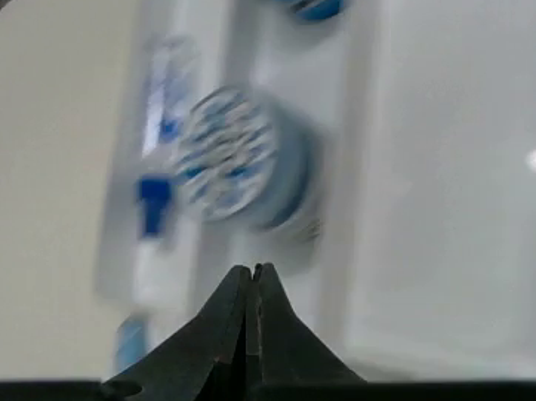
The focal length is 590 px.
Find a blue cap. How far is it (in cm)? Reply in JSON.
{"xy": [151, 185], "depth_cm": 35.5}
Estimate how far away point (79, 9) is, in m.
0.476
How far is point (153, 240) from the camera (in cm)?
37.6
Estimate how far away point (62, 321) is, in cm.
42.1
